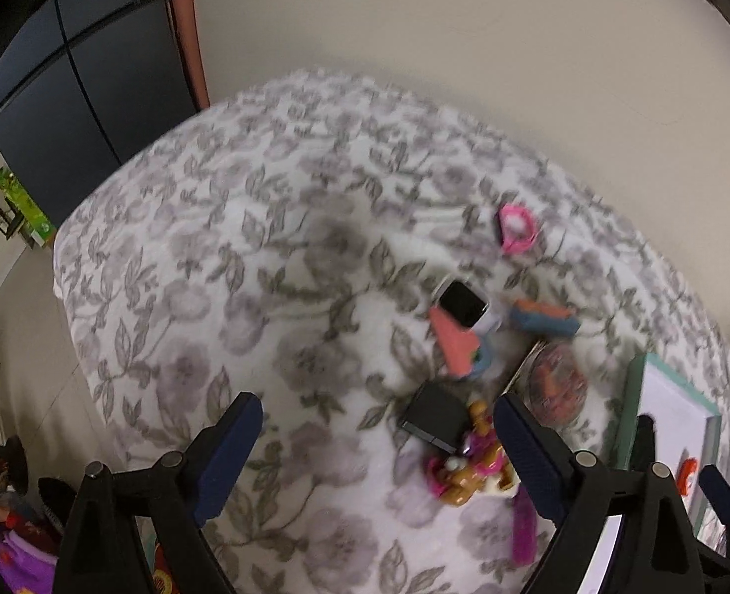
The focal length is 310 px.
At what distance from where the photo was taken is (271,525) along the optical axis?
0.182 metres

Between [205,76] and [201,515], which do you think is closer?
[201,515]

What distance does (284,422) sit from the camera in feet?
0.737

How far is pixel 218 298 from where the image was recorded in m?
0.278

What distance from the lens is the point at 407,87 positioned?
0.515 meters

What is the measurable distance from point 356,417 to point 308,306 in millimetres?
107

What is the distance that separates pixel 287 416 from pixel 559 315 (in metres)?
0.257

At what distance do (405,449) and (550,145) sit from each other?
501 mm

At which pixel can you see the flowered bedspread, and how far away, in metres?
(219, 279), 0.289 metres

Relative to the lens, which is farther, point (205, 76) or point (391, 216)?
point (205, 76)

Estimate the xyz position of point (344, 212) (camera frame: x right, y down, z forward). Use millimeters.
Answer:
(-23, -94, 331)

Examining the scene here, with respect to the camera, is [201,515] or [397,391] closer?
[201,515]

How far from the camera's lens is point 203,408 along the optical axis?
22.6 centimetres

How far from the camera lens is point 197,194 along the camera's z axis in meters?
0.355

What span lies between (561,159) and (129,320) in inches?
25.82

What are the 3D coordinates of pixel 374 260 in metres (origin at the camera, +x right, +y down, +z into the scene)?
(0.010, -0.036, 0.298)

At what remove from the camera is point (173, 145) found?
43.1cm

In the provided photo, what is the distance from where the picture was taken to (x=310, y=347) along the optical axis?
25.5 centimetres
